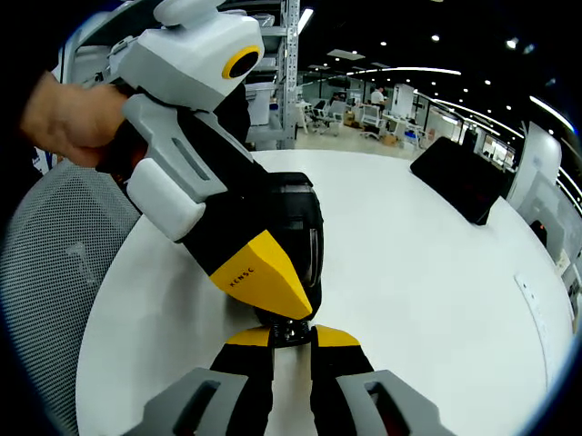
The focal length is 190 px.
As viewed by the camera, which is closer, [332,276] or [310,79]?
[332,276]

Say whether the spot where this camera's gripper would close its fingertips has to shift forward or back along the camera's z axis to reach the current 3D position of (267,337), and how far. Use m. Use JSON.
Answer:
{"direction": "back", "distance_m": 0.039}

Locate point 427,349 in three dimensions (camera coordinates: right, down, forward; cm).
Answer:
(11.0, 9.7, 10.7)

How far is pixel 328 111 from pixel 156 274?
3.915 meters

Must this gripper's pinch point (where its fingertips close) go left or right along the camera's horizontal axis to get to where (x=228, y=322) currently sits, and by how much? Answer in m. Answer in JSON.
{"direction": "left", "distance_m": 0.053}

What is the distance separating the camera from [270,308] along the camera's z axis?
0.282 feet

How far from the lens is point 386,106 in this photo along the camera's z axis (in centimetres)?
378.6

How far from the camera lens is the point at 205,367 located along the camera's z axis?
98 millimetres

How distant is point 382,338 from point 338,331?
5.8cm

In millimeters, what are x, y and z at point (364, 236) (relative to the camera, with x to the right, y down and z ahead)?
(80, 6, 209)

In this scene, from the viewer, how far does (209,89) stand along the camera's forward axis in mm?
77

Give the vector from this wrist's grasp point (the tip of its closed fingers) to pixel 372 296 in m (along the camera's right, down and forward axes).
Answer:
(0.064, -0.005, 0.025)

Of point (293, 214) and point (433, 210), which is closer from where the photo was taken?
point (293, 214)

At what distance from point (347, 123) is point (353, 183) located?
14.444 ft

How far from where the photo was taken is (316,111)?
3.178 m

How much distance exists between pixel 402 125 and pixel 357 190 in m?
3.897

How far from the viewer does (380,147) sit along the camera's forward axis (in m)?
2.978

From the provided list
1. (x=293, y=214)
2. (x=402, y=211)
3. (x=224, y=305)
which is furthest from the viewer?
(x=402, y=211)

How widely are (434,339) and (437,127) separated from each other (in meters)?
5.543

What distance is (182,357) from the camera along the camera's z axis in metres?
0.100

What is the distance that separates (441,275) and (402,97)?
540.8 cm

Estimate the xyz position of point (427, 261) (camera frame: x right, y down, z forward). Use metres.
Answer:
(0.156, 0.035, 0.183)

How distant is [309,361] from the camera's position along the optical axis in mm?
110

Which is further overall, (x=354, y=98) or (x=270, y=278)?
(x=354, y=98)

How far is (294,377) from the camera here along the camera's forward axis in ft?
0.329

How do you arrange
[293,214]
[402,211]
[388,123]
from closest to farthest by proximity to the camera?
[293,214] < [402,211] < [388,123]

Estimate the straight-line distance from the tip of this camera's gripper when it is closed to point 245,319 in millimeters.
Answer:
42
